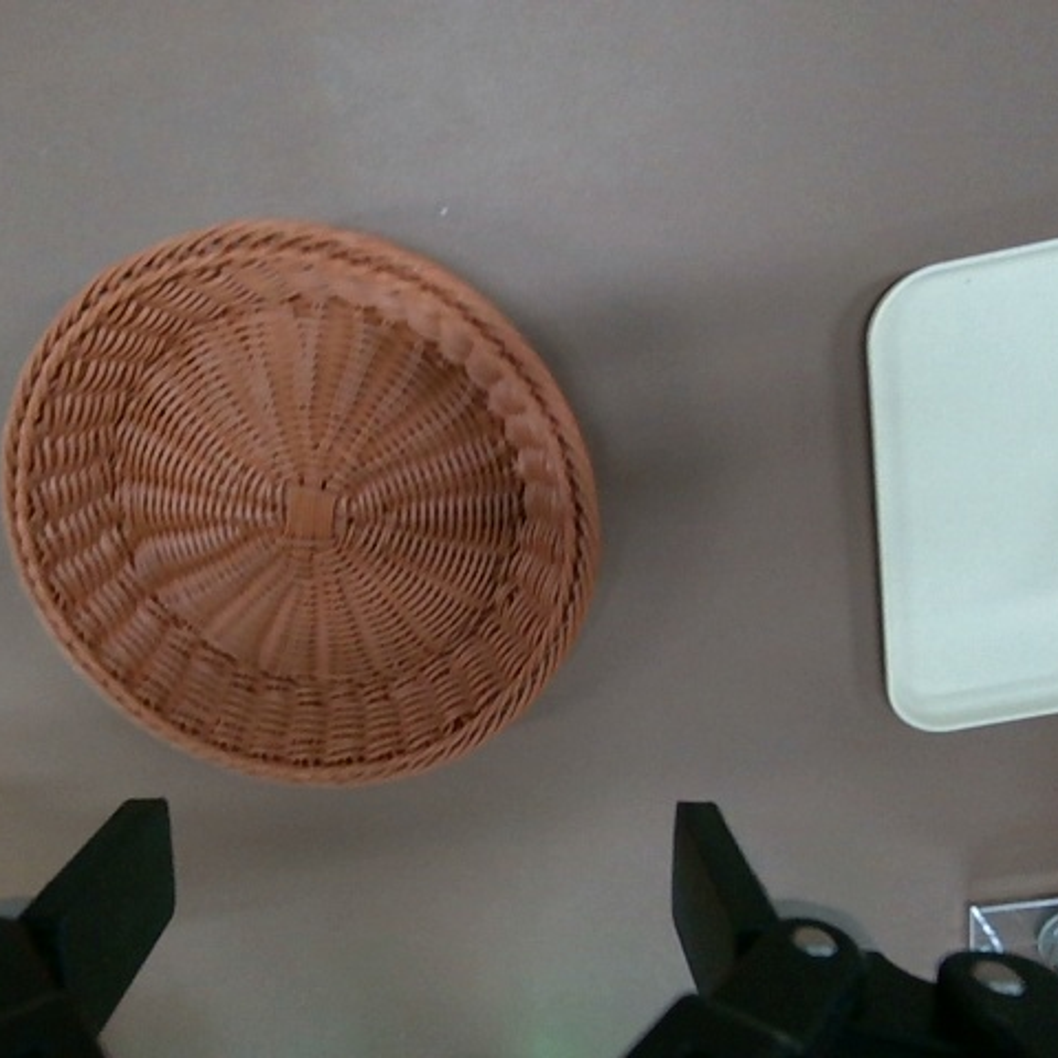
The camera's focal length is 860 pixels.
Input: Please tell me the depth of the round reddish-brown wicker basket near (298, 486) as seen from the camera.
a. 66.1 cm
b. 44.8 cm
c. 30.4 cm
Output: b. 44.8 cm
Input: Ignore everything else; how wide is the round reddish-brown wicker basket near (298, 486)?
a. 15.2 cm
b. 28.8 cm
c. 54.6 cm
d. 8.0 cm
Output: b. 28.8 cm
